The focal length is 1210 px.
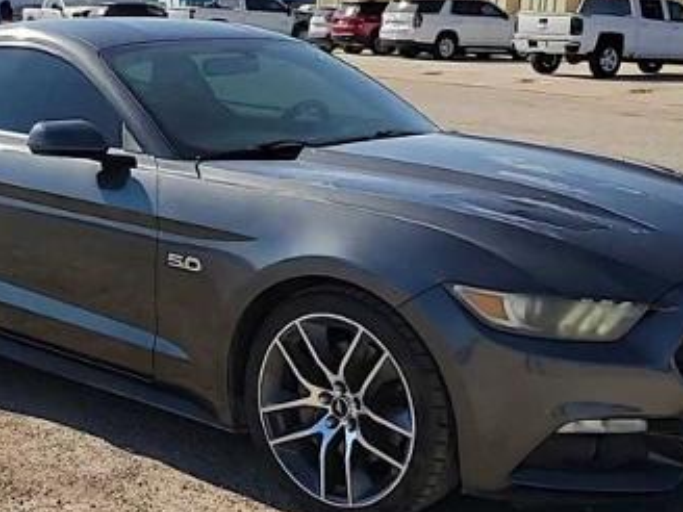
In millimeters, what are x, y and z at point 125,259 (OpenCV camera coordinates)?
(-722, 10, 4019)

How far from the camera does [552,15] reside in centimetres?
2828

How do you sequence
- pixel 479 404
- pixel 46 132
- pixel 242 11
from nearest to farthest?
pixel 479 404
pixel 46 132
pixel 242 11

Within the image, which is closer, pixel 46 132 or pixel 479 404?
pixel 479 404

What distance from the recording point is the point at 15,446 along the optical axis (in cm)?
419

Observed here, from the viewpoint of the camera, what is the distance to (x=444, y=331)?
330cm

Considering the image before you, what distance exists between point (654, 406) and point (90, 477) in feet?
6.01

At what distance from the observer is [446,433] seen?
11.1 ft

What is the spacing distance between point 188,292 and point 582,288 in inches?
50.3

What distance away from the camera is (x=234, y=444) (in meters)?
4.30

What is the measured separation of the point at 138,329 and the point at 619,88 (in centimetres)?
2228

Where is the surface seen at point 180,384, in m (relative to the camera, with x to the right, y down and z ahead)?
(-0.53, 0.42, 3.95)

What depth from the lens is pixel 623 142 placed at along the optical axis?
14498 mm

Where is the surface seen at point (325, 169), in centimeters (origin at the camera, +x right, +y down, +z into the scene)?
(-5, -28, 390)

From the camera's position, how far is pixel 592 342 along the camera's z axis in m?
3.25

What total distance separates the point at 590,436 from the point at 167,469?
1.49 metres

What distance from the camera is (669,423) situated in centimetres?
328

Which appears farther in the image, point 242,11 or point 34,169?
point 242,11

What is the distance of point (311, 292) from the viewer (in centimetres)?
359

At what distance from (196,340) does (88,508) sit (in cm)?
63

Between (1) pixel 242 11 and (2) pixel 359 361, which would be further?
(1) pixel 242 11

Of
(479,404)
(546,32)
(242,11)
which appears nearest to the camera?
(479,404)

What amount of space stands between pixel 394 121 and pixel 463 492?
186 centimetres
